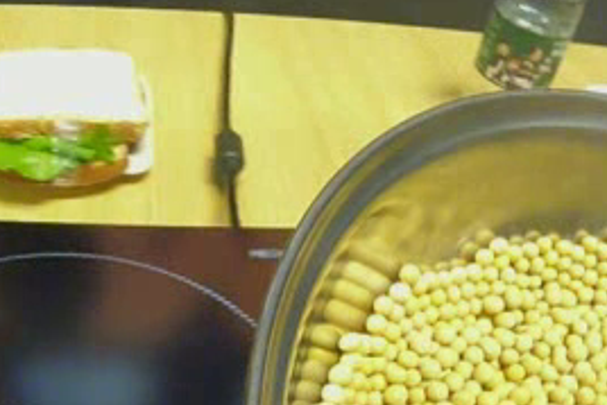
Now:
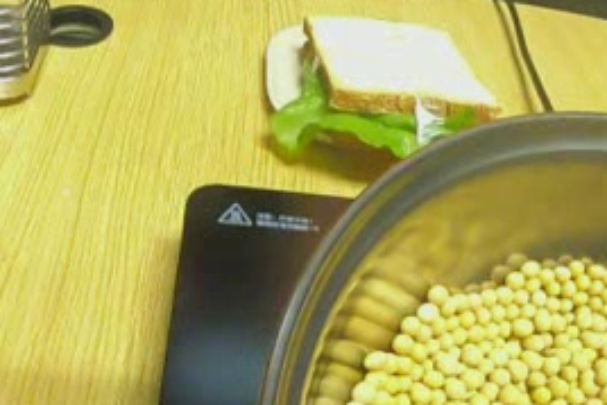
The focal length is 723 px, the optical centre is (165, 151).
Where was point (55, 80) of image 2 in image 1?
out of view
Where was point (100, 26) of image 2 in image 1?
out of view
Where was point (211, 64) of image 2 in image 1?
out of view
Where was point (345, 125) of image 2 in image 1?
out of view
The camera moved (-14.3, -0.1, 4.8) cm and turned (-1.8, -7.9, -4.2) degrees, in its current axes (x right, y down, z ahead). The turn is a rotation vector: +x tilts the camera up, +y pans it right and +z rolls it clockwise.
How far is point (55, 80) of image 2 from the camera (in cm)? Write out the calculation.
Match in image 1: out of view, so can't triangulate
Estimated depth ~ 46.7 cm
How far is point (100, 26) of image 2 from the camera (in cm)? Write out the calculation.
Match in image 1: out of view, so can't triangulate
Estimated depth ~ 53.1 cm
